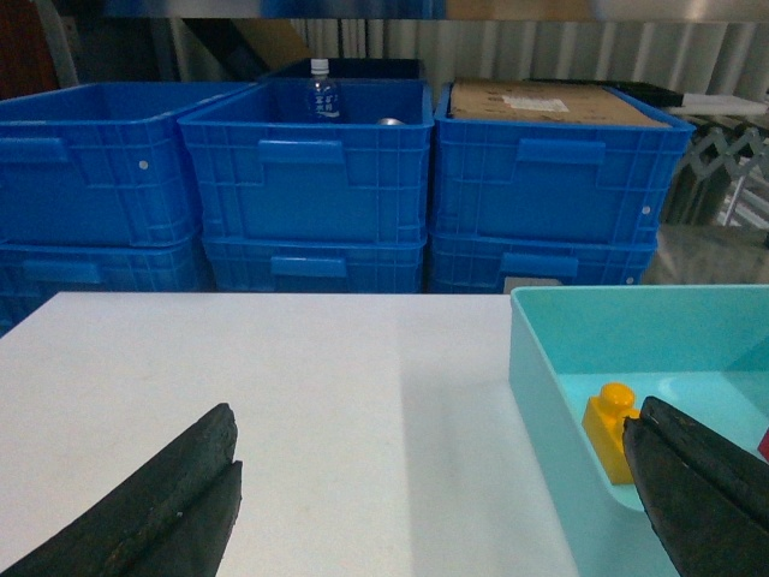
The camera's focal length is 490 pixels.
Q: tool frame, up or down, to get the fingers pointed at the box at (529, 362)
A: Down
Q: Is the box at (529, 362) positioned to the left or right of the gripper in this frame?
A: Right
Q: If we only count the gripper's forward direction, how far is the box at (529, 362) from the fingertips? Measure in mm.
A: Around 248mm
